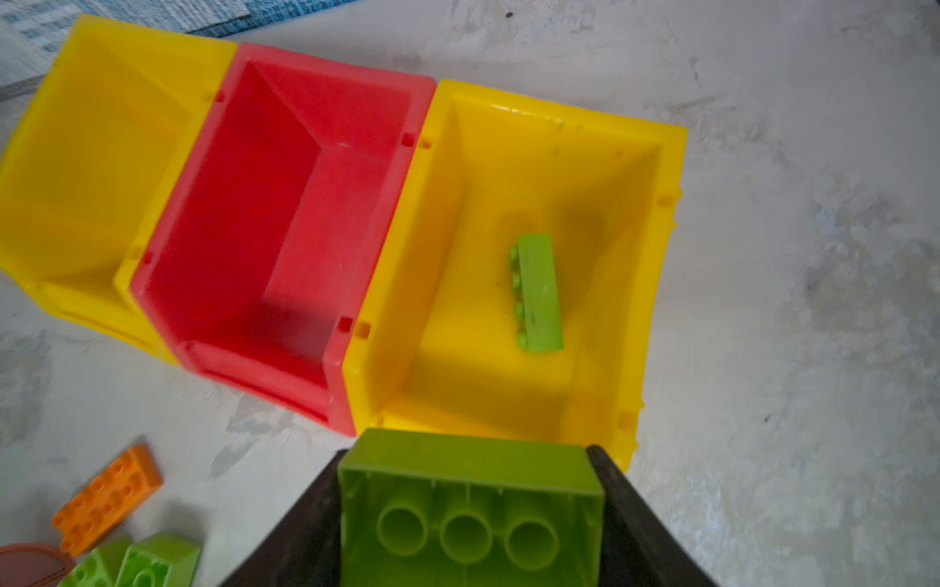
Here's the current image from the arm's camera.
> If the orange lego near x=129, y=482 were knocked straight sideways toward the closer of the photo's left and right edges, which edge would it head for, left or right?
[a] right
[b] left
[b] left
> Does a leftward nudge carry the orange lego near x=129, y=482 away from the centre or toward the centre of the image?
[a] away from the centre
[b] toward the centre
[a] away from the centre
